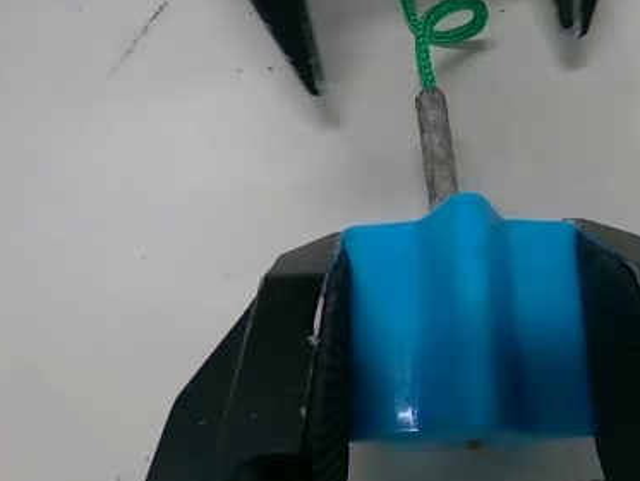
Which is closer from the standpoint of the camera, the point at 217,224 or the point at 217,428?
the point at 217,428

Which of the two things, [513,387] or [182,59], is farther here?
[182,59]

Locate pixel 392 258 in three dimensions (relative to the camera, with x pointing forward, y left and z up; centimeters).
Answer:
(9.0, -1.0, -0.2)

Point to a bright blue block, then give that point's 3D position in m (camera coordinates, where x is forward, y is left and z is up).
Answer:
(465,332), at (0.080, -0.018, -0.011)

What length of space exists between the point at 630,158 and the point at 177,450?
0.298ft

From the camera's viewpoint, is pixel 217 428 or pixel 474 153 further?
pixel 474 153

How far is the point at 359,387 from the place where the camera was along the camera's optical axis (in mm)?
84

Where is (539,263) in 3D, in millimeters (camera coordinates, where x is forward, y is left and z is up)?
(87, -29, -3)

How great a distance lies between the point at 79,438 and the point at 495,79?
0.10 meters

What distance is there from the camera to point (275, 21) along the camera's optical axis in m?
0.11

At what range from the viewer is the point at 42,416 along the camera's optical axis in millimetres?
115

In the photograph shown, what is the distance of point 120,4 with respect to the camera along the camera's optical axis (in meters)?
0.15

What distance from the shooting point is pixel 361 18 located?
0.13m

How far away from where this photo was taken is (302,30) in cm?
10.8

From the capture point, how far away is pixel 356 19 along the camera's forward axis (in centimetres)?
13.4

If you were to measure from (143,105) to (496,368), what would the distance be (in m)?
0.09

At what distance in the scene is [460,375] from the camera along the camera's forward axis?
3.12 inches

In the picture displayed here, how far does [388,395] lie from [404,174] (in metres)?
0.05
